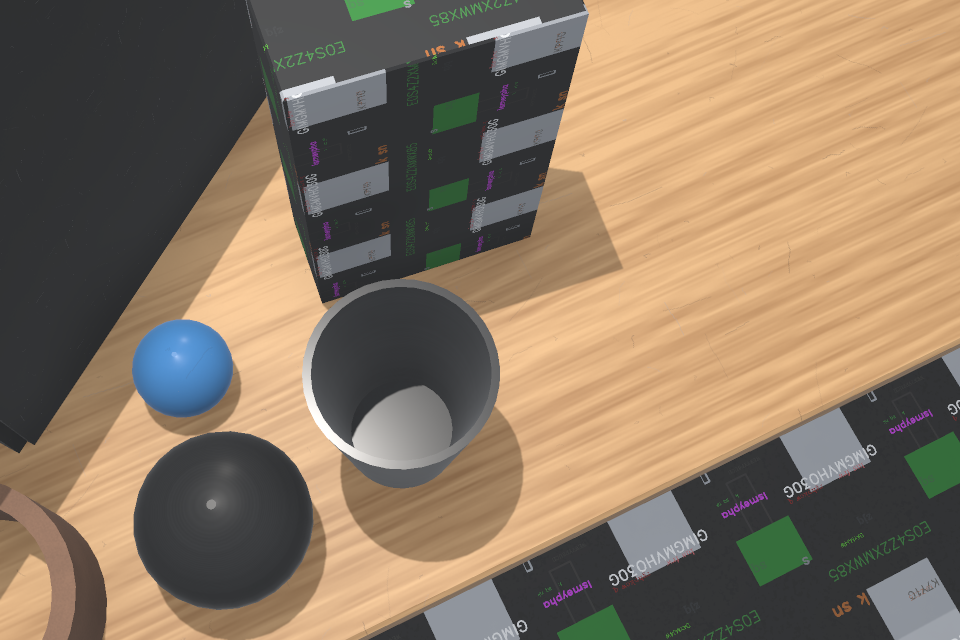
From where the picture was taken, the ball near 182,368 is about 0.469 metres away.
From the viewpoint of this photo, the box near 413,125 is 0.394 metres away.
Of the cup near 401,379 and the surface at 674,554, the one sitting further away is the surface at 674,554.
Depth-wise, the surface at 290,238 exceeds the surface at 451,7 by 0.167 metres.
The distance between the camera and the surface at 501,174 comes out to 0.459 metres.
